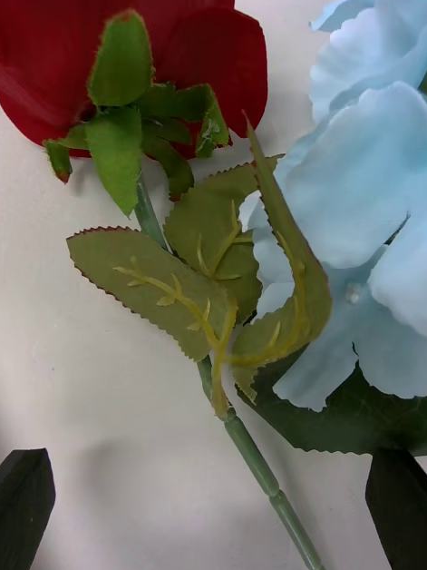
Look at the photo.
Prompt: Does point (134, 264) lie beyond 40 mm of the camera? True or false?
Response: true

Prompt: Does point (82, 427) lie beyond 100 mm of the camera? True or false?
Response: true

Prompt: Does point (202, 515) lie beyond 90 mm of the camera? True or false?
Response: true

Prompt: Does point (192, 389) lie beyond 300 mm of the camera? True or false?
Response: false

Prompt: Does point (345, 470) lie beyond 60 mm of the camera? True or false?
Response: true

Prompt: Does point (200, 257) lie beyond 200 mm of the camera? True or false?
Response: false

